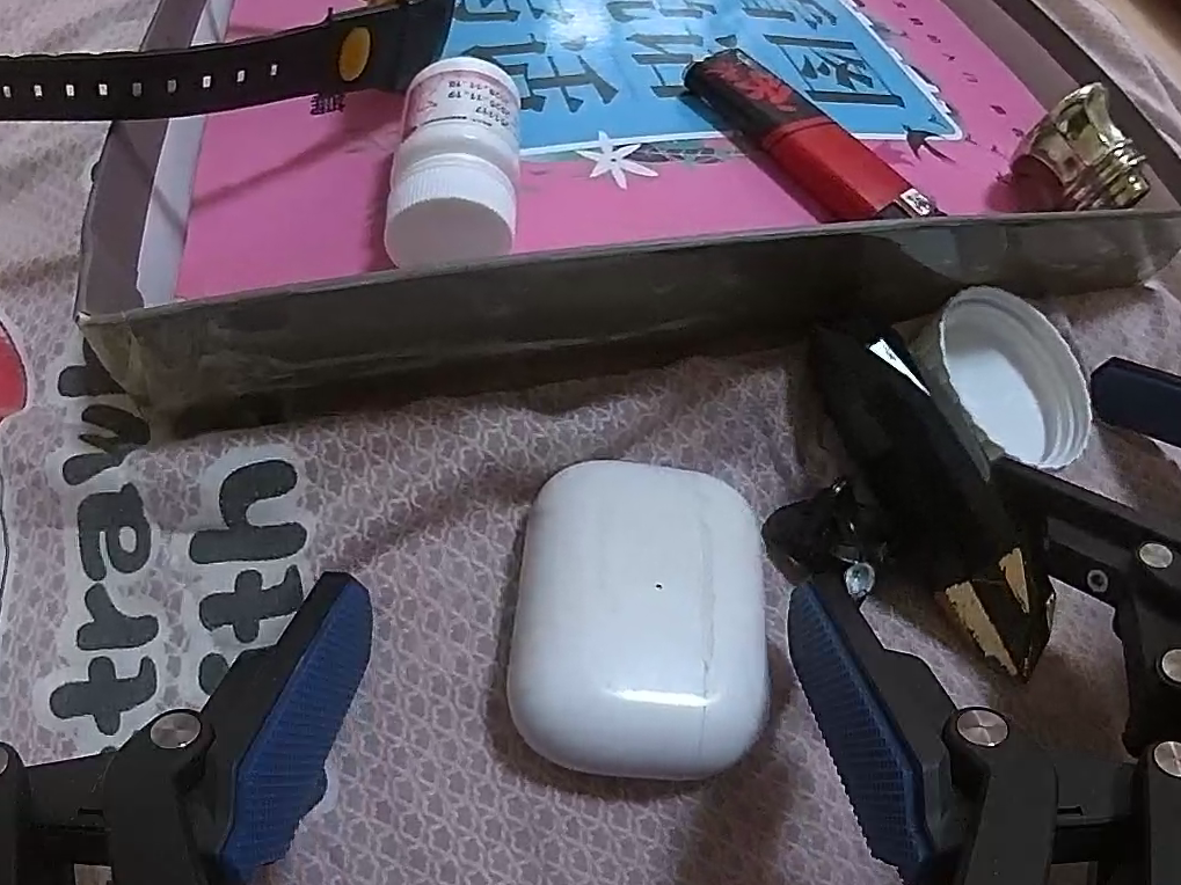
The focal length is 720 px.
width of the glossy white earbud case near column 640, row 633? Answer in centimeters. 4.2 centimeters
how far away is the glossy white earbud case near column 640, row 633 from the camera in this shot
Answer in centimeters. 10.9 centimeters
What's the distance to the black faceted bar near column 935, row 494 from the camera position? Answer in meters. 0.126 meters
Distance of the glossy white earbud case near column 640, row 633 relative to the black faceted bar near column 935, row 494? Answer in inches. 2.5 inches
